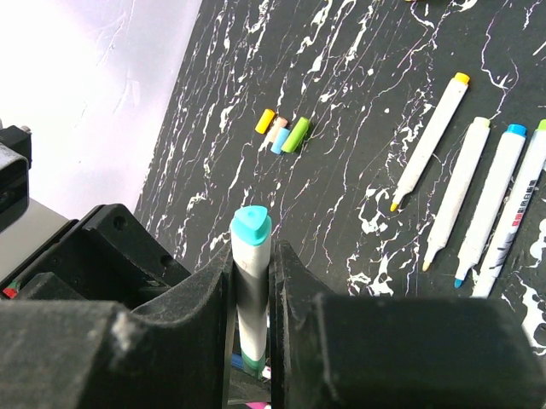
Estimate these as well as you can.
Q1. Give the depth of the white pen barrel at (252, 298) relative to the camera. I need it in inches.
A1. around 5.1 in

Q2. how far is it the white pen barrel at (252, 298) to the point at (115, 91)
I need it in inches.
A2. around 26.7 in

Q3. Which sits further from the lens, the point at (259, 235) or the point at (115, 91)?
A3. the point at (115, 91)

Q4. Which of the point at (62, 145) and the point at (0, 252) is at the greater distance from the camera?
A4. the point at (62, 145)

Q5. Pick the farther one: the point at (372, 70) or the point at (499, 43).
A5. the point at (372, 70)

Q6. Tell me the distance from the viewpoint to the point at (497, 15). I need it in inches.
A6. around 9.4 in

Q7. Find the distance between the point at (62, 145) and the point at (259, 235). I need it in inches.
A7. around 27.5 in

